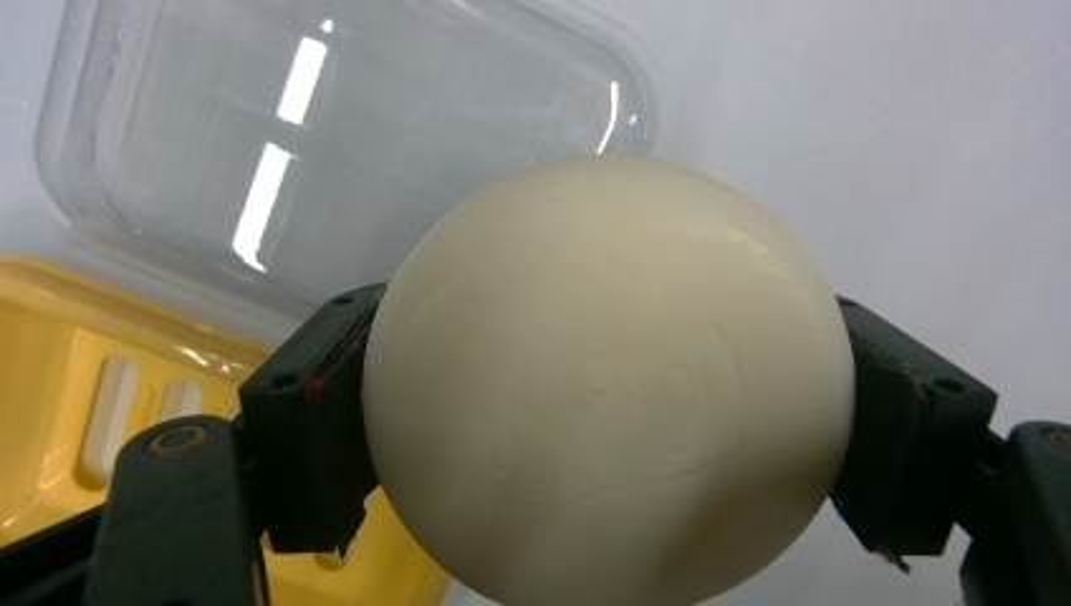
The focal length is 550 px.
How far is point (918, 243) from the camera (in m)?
0.153
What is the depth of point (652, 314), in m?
0.066
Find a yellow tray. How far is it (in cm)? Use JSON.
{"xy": [112, 364], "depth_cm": 14.2}
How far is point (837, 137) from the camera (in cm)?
14.5
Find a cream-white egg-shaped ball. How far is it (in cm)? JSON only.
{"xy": [607, 362], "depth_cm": 6.7}
